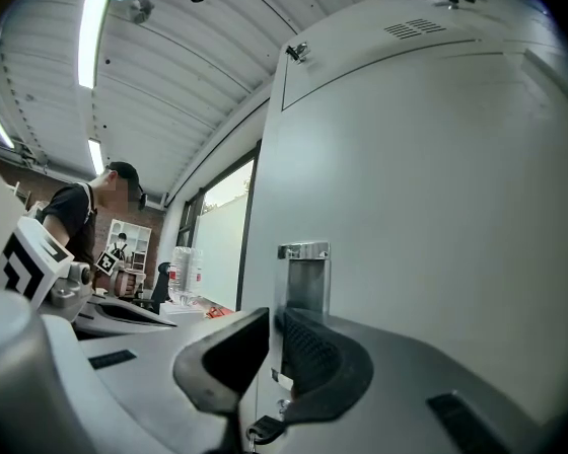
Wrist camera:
How much distance separates the camera from the handle near (304, 272) in cm?
=> Somewhere near 10.7 centimetres.
Which one's nearer, point (207, 234) or point (269, 197)?
=> Point (269, 197) sits closer.
Compute the depth of point (387, 225) in camera coordinates. (in cm)
=> 7.1 centimetres, roughly.
Guess how far point (375, 130) is from the lens. (in cm)
=> Around 8.6 centimetres.
Tell me the distance from the viewpoint to point (301, 298). (in cm)
=> I'd say 10.4 centimetres.
Find the distance between point (362, 151) and the camera. (in cm)
=> 8.9 centimetres from the camera.
If I'm looking through this camera, how far away is point (326, 267) in cm?
=> Depth: 10.1 centimetres.
